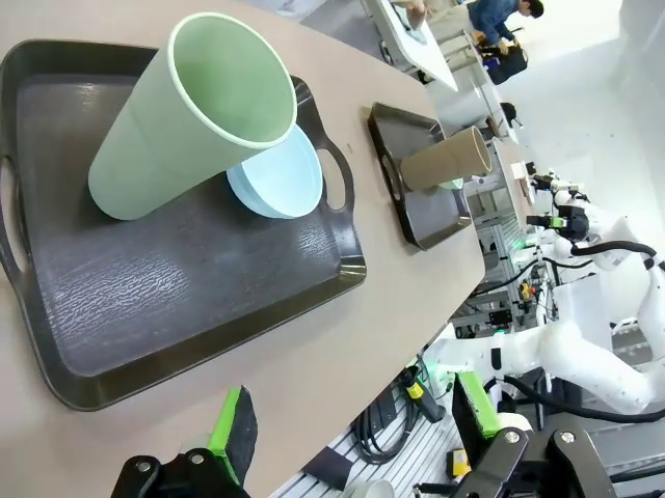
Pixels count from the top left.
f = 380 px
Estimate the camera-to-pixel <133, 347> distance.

approx. 10.1 inches

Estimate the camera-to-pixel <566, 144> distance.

approx. 186.0 inches

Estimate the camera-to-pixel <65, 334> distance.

approx. 8.4 inches

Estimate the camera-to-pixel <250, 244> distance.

approx. 14.7 inches

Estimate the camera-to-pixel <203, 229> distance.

approx. 13.0 inches

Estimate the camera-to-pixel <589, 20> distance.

approx. 113.8 inches

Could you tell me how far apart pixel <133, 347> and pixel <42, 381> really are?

approx. 3.1 inches

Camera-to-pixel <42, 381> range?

approx. 7.7 inches

